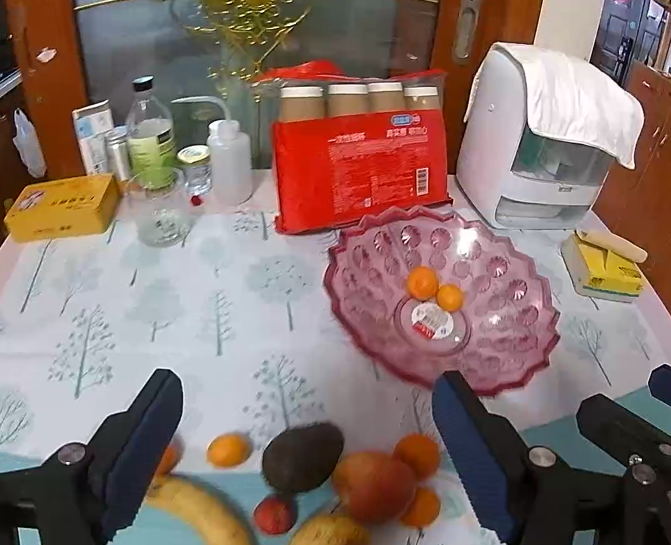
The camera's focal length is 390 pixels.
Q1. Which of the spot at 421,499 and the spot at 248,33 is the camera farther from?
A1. The spot at 248,33.

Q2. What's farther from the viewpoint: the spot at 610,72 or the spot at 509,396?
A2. The spot at 610,72.

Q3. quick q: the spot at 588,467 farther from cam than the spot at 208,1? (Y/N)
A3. N.

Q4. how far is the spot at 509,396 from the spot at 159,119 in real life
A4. 596 mm.

